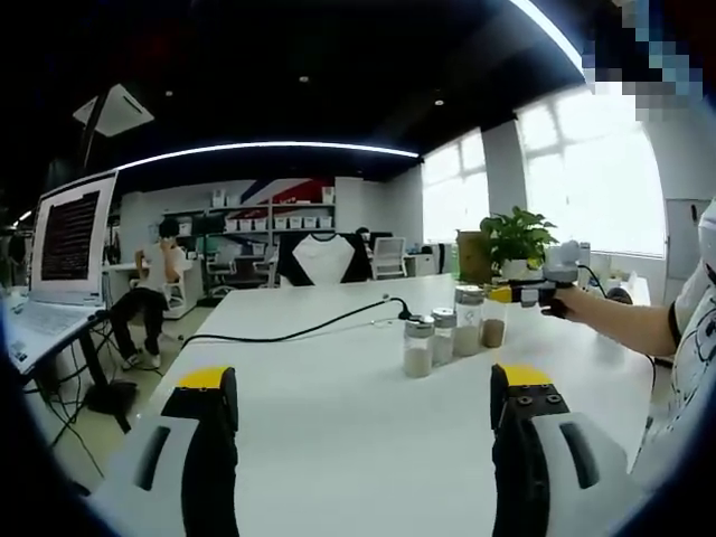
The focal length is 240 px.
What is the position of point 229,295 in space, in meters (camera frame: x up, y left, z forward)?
(-0.124, 0.564, 0.856)

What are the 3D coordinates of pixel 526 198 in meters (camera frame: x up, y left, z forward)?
(0.793, -1.890, 2.226)

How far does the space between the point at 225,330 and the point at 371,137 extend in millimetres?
4119

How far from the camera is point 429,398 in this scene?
10.70 inches

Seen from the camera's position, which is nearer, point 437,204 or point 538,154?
point 538,154

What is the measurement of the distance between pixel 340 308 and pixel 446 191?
3627 mm

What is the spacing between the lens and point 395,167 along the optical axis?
16.842 feet

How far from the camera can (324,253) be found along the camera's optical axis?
1212 millimetres

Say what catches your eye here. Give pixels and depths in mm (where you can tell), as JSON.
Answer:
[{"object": "black cable", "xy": [302, 330]}, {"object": "laptop", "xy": [62, 258]}, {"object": "jars", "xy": [448, 336], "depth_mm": 358}, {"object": "wide white table", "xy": [324, 415], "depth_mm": 242}]

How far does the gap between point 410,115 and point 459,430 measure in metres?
3.789

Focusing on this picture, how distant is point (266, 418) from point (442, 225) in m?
4.092

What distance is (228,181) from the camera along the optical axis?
4.517m

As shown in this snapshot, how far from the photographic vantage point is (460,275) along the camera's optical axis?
1139 millimetres

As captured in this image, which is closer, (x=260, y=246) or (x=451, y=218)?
(x=451, y=218)

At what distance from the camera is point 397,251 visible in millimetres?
3196

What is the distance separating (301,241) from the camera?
3.875 feet

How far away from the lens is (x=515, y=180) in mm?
2340

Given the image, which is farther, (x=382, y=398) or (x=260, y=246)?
(x=260, y=246)
